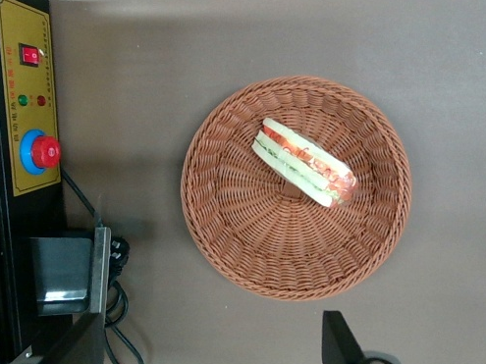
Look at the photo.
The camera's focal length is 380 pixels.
Question: Answer false or true: the red button at pixel 45,148 would be the longer one if set beside the basket at pixel 284,246.
Answer: false

Question: Suppose a drawer is sized exactly for the red button at pixel 45,148. Could the basket at pixel 284,246 go in it?
Answer: no

Question: If the red button at pixel 45,148 were knocked straight sideways toward the farther of the photo's left and right edges, which edge would it head for, right or left?
Answer: right

